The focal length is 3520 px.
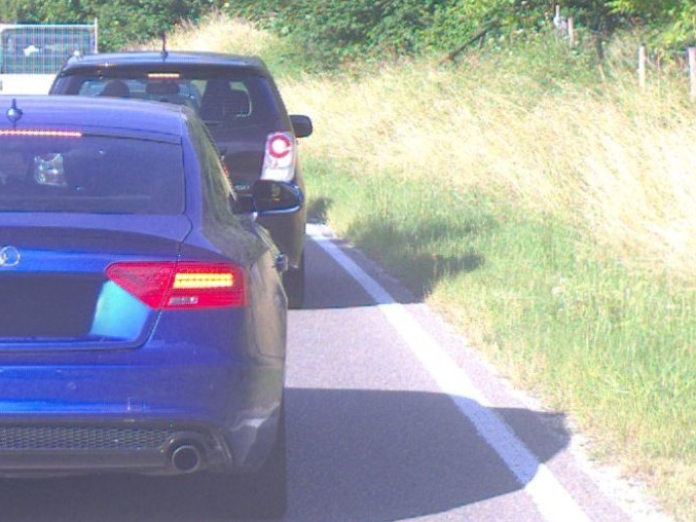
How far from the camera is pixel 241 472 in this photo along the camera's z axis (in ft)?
35.1

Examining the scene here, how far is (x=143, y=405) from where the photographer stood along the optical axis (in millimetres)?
10461

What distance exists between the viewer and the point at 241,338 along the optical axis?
10.6 meters

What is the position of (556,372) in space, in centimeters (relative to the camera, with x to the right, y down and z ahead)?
(99, 53, 1687)

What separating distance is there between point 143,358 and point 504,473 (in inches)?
118

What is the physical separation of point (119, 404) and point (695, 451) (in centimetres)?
353

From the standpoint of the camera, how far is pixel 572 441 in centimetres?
1442

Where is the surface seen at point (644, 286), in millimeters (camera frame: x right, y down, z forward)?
(1781, 149, 21295)

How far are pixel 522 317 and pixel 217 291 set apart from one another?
30.7ft

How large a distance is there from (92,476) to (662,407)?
15.1 ft

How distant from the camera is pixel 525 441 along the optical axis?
1432cm

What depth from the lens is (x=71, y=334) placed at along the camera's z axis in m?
10.7

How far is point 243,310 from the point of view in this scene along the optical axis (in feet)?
35.0

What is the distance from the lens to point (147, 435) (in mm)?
10458

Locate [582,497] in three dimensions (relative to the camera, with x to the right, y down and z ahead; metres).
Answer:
(0.82, 0.83, 12.45)

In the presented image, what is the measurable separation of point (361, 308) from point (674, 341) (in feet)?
16.7

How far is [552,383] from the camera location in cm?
1686
